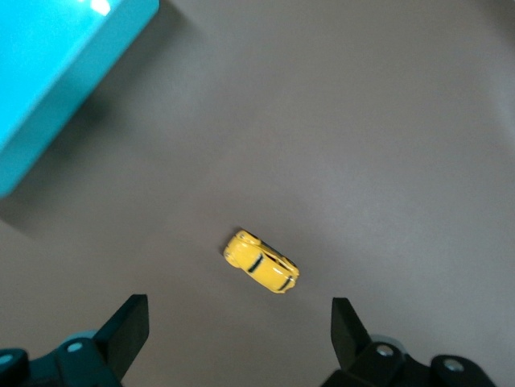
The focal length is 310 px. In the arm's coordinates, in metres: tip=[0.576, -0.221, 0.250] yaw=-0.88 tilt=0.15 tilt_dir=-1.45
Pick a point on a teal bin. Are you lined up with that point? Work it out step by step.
Teal bin: at (59, 44)
Going straight down, the gripper lands at: (227, 212)
Error right in the picture ~ -0.183 m
Error up in the picture ~ 0.203 m
Picture right, in the arm's axes = (cos(yaw), sin(yaw)) = (cos(-0.88), sin(-0.88)) = (0.637, -0.771)
Picture up, in the arm's axes = (-sin(yaw), cos(yaw)) = (0.771, 0.637)
Move = error right * picture right + error up * picture up = -0.183 * (0.637, -0.771) + 0.203 * (0.771, 0.637) = (0.040, 0.270) m
New position = tip + move = (0.576, -0.221) + (0.040, 0.270) = (0.616, 0.049) m
Distance to move = sqrt(0.040**2 + 0.270**2) = 0.273 m
Lined up (within 0.02 m)? 0.273 >= 0.02, so no
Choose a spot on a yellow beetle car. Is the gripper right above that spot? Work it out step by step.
Yellow beetle car: at (247, 253)
Going straight down, the gripper lands at: (227, 212)
Error right in the picture ~ 0.023 m
Error up in the picture ~ -0.050 m
Picture right, in the arm's axes = (cos(yaw), sin(yaw)) = (cos(-0.88), sin(-0.88)) = (0.637, -0.771)
Picture up, in the arm's axes = (-sin(yaw), cos(yaw)) = (0.771, 0.637)
Move = error right * picture right + error up * picture up = 0.023 * (0.637, -0.771) + (-0.050) * (0.771, 0.637) = (-0.024, -0.050) m
New position = tip + move = (0.576, -0.221) + (-0.024, -0.050) = (0.552, -0.271) m
Distance to move = sqrt((-0.024)**2 + (-0.050)**2) = 0.055 m
Lined up (within 0.02 m)? 0.055 >= 0.02, so no
